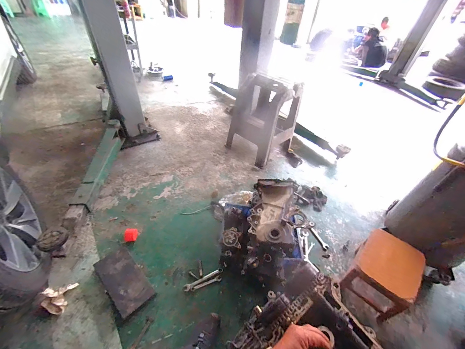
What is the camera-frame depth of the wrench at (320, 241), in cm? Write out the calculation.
Edges: (311, 227), (327, 250)
True span parallel to the image plane ~ 17.2 cm
Apparent span = sqrt((327 - 311)**2 + (250 - 227)**2) = 28 px
Focal length ~ 200 px
Depth = focal length * true span / apparent span = 200 * 17.2 / 28 = 122.9 cm
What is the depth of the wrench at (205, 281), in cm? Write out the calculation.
Edges: (183, 290), (222, 271)
True span parallel to the image plane ~ 21.9 cm
Apparent span = sqrt((222 - 183)**2 + (290 - 271)**2) = 43 px
Depth = focal length * true span / apparent span = 200 * 21.9 / 43 = 101.9 cm
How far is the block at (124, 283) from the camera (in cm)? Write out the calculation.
Edges: (107, 254), (140, 307)
True span parallel to the image plane ~ 30.5 cm
Apparent span = sqrt((140 - 107)**2 + (307 - 254)**2) = 62 px
Depth = focal length * true span / apparent span = 200 * 30.5 / 62 = 98.4 cm
